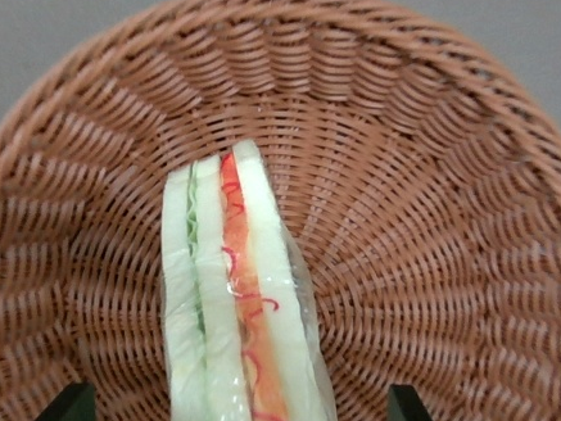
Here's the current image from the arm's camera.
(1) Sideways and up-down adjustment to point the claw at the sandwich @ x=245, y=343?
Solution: Right 0.0 centimetres / up 1.5 centimetres.
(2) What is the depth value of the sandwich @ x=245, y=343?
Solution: 16.6 centimetres.
